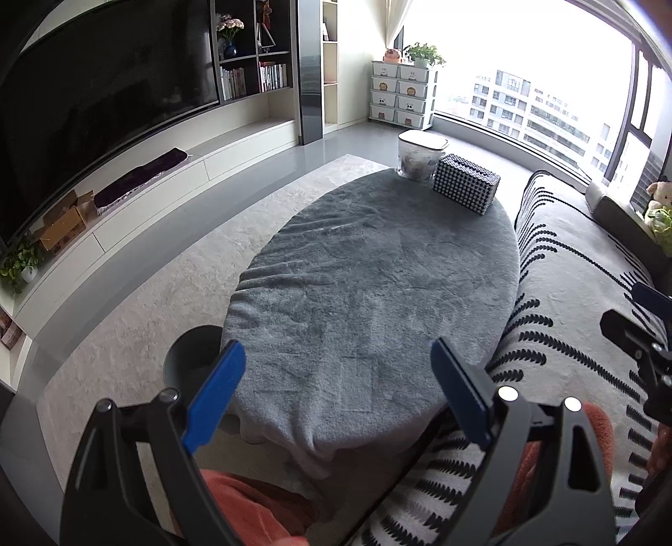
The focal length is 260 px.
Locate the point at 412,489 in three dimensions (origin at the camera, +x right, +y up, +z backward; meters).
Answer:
(0.139, -0.401, -0.340)

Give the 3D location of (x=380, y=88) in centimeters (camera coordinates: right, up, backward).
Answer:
(46.4, 201.1, -225.5)

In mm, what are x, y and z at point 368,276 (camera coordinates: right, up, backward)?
(60, -6, -503)

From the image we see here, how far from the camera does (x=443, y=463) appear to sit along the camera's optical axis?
32.9cm

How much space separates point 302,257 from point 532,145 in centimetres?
312.9

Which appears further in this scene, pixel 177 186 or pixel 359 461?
pixel 177 186

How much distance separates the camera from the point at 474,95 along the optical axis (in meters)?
2.117

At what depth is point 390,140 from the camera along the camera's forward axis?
7.187 feet

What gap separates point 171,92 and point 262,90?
0.721 meters

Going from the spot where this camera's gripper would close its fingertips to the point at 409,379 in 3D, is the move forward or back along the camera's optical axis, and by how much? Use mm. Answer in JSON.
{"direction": "forward", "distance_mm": 230}

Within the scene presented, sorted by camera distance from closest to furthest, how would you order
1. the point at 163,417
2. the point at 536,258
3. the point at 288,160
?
the point at 163,417 < the point at 536,258 < the point at 288,160

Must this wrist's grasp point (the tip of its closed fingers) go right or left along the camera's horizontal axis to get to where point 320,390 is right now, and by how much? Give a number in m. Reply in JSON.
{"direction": "left", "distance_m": 0.025}

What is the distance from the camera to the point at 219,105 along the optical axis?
1308mm

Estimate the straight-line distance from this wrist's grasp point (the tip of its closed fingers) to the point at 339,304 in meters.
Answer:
0.326

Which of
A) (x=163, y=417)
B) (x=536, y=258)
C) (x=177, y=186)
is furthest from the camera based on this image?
(x=177, y=186)

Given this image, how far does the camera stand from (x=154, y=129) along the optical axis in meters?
1.050

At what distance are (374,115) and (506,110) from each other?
5.177ft

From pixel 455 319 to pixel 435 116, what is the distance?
288.9 centimetres

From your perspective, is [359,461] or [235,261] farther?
[235,261]

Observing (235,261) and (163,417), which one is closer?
(163,417)

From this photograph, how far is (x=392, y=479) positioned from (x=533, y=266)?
2.255ft

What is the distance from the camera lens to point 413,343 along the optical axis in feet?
1.320

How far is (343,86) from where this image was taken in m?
2.070

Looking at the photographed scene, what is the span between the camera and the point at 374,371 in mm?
373

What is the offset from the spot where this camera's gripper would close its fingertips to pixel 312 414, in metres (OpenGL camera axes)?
(-0.035, -0.163, -0.192)

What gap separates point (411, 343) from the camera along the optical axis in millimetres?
402

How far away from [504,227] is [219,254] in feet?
3.803
